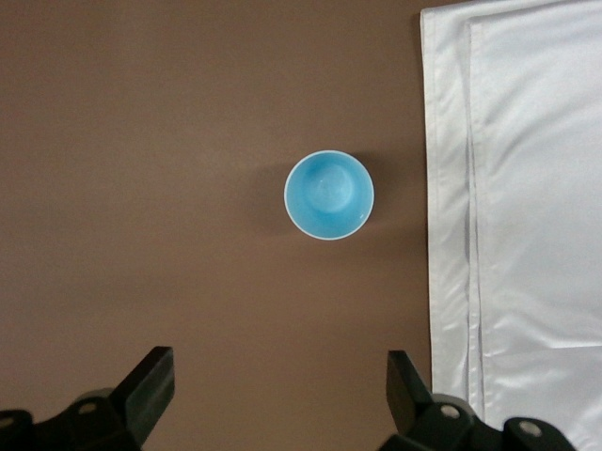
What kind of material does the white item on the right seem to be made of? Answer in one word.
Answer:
Fabric
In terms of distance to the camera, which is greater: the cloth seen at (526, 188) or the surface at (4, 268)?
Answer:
surface at (4, 268)
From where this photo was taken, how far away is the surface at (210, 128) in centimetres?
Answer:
38.6
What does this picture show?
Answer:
A light blue cup or bowl sits on a brown surface beside a folded white cloth, with two black gripper fingers at the bottom edge.
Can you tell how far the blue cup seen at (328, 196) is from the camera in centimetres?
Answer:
39.0
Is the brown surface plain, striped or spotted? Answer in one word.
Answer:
Plain
